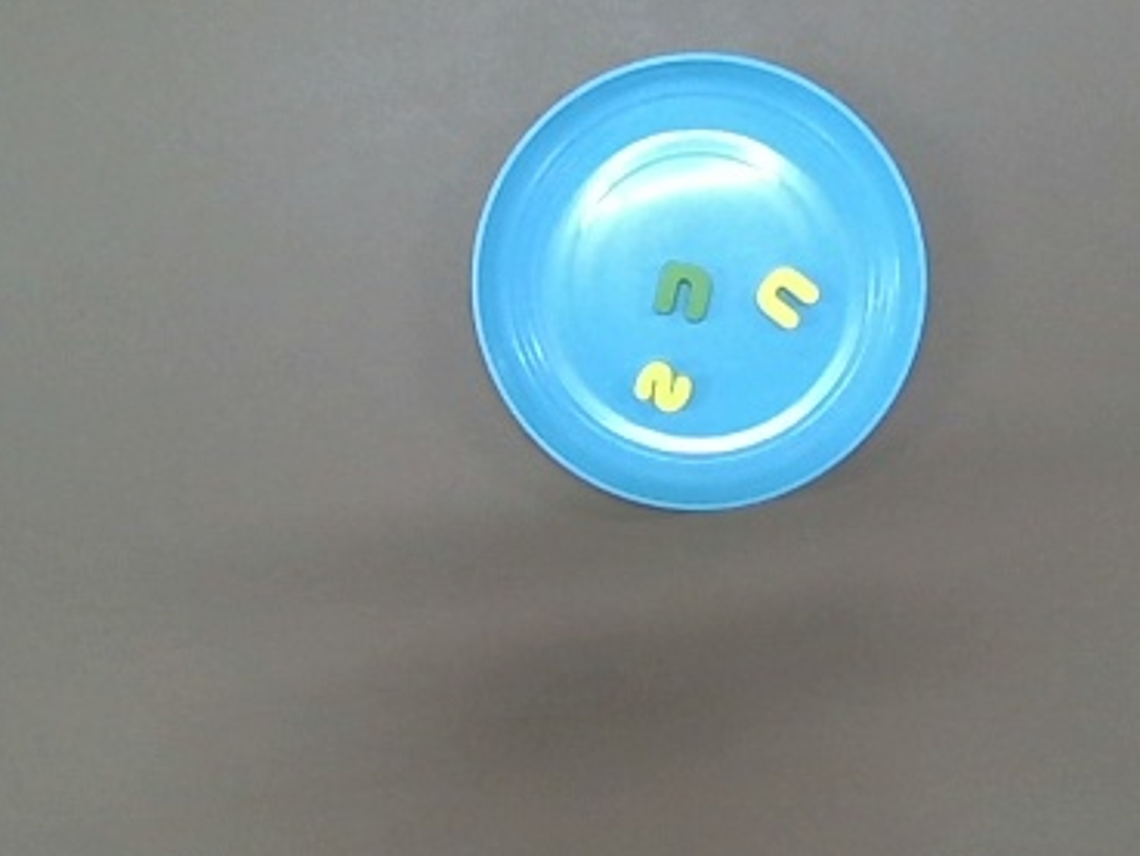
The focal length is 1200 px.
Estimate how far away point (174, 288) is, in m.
0.54
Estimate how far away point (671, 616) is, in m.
0.57
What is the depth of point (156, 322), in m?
0.54
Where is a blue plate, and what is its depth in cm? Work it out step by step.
Location: (570, 242)
Opposite edges: (537, 444), (860, 121)
Span in the image = sqrt((860 - 537)^2 + (444 - 121)^2) = 457 px
Actual span: about 19.8 cm
Depth = focal length * actual span / span in the image = 1200 * 19.8 / 457 = 52.0 cm
